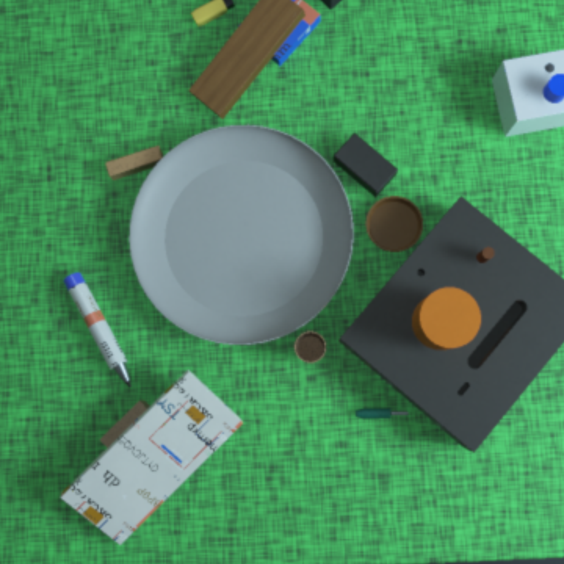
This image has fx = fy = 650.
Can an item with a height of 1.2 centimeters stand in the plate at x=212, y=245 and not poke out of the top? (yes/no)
Yes
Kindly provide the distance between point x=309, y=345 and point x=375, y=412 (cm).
9.5 centimeters
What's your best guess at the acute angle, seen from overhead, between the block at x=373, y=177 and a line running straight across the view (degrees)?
42 degrees
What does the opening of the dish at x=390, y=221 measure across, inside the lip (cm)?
5.5 centimeters
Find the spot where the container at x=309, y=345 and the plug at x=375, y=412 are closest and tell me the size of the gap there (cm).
6.3 centimeters
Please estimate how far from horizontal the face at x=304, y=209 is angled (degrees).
0 degrees
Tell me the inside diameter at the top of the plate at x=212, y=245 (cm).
22.6 centimeters
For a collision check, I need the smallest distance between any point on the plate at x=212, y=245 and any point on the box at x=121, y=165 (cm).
0.9 centimeters
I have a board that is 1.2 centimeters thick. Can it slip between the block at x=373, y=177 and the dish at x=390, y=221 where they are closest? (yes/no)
No
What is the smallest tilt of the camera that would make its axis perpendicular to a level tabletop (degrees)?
9 degrees
